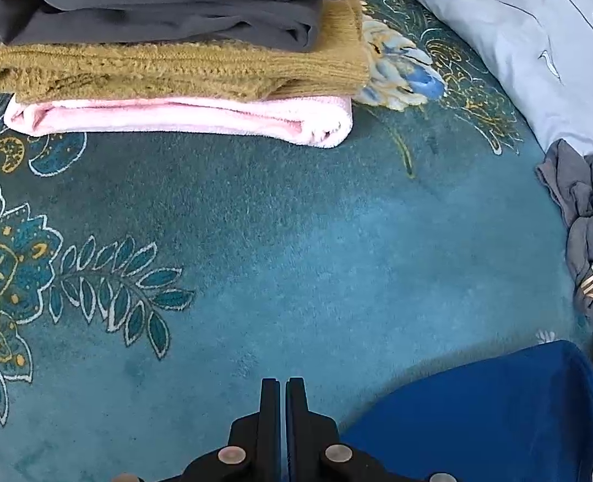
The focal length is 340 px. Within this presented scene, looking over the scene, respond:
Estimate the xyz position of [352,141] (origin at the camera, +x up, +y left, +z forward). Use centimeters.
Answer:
(8.8, -4.9, 28.5)

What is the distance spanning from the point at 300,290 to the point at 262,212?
0.06 metres

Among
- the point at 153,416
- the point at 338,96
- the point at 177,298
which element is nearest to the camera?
the point at 153,416

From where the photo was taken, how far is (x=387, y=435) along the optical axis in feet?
0.56

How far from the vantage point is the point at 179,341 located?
0.613 feet

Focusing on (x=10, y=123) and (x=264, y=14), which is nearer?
(x=264, y=14)

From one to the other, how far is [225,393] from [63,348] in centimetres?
10.9

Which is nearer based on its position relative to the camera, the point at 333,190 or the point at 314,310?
the point at 314,310

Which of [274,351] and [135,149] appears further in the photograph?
[135,149]

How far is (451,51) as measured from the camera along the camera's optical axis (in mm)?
423

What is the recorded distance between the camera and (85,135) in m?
0.23

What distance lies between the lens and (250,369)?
0.622 feet

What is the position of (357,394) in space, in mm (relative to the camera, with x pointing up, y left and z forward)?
(-96, -40, 197)

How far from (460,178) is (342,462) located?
0.994ft

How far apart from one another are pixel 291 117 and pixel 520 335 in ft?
0.88

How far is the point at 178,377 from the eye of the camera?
0.18 meters

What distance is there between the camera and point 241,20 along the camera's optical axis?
0.18 m

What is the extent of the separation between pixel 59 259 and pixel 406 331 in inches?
9.72

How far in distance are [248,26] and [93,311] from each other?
0.20 m

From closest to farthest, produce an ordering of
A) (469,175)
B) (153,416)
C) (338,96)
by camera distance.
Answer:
(153,416), (338,96), (469,175)

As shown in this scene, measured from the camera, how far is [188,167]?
0.24 meters

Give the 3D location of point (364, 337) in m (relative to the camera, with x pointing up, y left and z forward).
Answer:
(-0.063, -0.046, 0.214)

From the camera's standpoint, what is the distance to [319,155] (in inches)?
10.60
